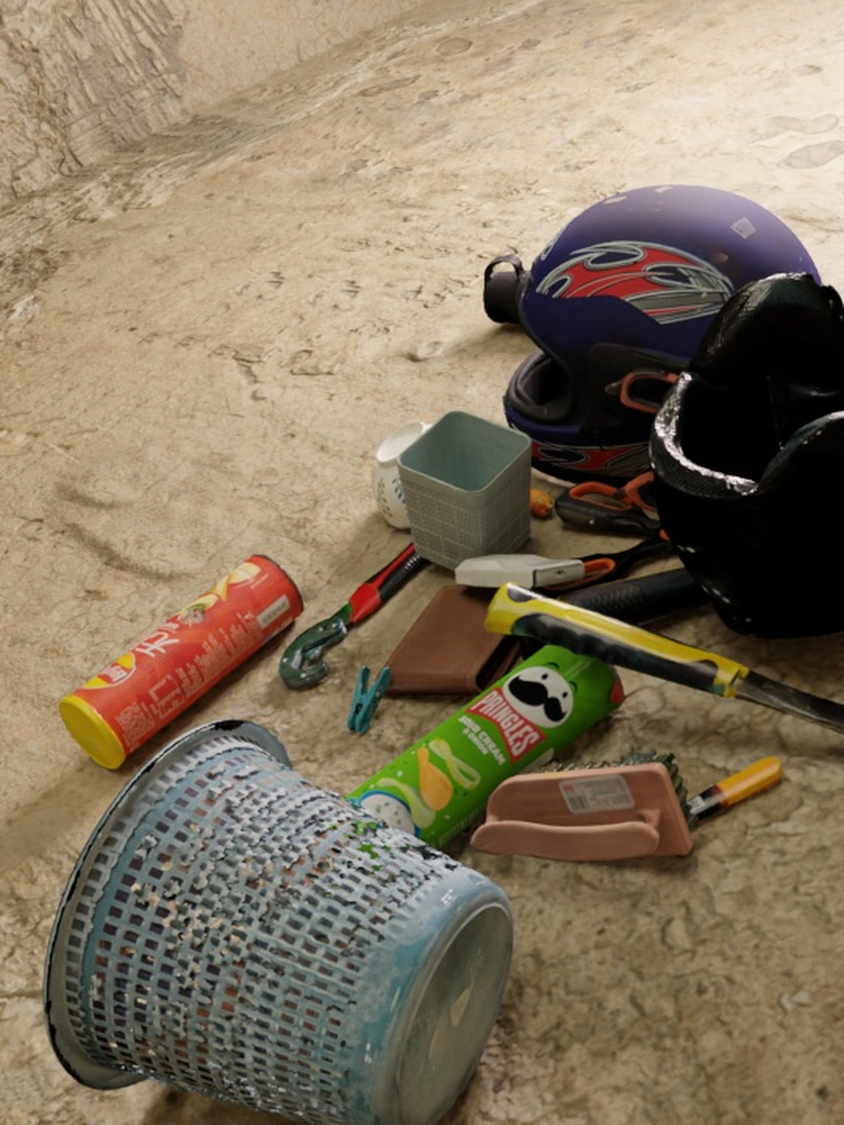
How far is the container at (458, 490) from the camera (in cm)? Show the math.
Edges: (454, 411), (453, 569)
Physical size across the line of sight ≈ 13.6 cm
Size in the image = sqrt((454 - 453)^2 + (569 - 411)^2) = 158 px
Focal length ≈ 1430 px
Depth = focal length * physical size / size in the image = 1430 * 13.6 / 158 = 123.1 cm
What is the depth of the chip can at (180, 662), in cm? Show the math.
Edges: (77, 744), (284, 571)
Physical size across the line of sight ≈ 22.7 cm
Size in the image = sqrt((284 - 77)^2 + (744 - 571)^2) = 270 px
Depth = focal length * physical size / size in the image = 1430 * 22.7 / 270 = 120.2 cm
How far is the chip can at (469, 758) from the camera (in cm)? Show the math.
Edges: (390, 826), (601, 663)
Physical size across the line of sight ≈ 18.6 cm
Size in the image = sqrt((601 - 390)^2 + (826 - 663)^2) = 267 px
Depth = focal length * physical size / size in the image = 1430 * 18.6 / 267 = 99.6 cm
